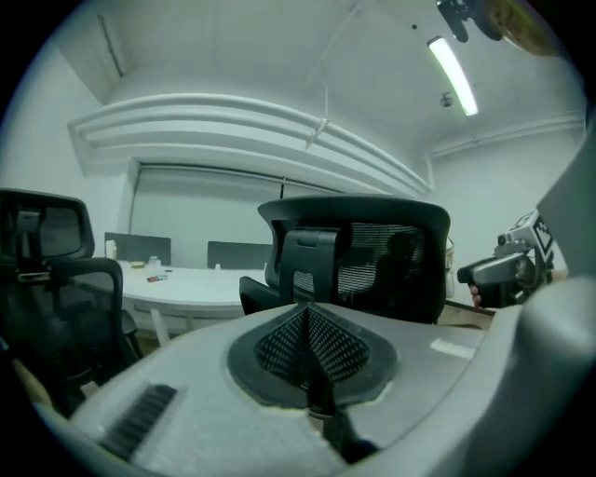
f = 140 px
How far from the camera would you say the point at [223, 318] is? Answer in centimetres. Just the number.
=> 133.8
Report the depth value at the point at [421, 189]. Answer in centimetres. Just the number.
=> 189.7
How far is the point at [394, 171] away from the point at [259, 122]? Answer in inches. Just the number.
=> 68.4
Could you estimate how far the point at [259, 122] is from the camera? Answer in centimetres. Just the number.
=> 95.8
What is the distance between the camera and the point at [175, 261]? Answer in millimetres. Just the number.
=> 1178
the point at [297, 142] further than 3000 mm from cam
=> No.
